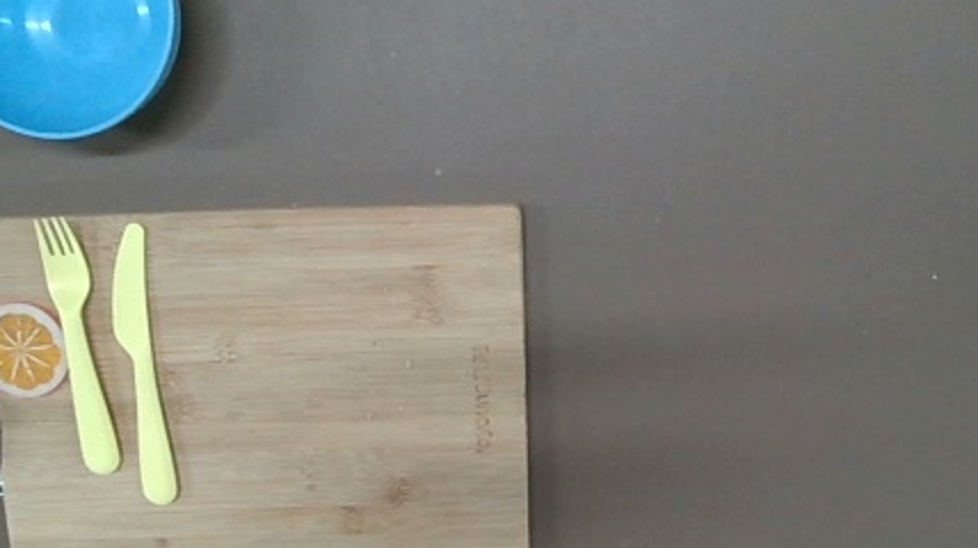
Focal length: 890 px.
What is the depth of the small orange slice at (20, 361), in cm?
54.2
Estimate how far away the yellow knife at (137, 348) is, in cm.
54.9
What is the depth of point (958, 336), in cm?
54.2
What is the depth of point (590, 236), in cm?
53.2
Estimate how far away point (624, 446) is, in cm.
55.6
